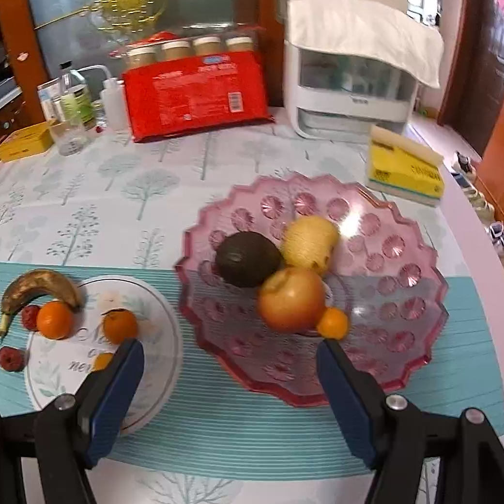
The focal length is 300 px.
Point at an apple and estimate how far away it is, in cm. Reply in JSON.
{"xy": [291, 298], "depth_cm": 25.2}
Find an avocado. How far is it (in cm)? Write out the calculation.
Pixel: (246, 259)
Opposite edges: (223, 279), (268, 239)
Apparent span = √((268 − 223)² + (279 − 239)²) = 60 px
True span ≈ 5.9 cm
Depth = focal length × true span ÷ apparent span = 300 × 5.9 ÷ 60 = 29.5 cm
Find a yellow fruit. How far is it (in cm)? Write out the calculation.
Pixel: (310, 239)
Opposite edges: (284, 234), (332, 249)
Apparent span = √((332 − 284)² + (249 − 234)²) = 50 px
True span ≈ 5.3 cm
Depth = focal length × true span ÷ apparent span = 300 × 5.3 ÷ 50 = 31.8 cm
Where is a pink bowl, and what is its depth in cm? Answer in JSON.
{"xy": [386, 281], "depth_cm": 30.6}
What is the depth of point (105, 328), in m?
0.284
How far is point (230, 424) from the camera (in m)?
0.247
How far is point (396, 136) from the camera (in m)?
0.393
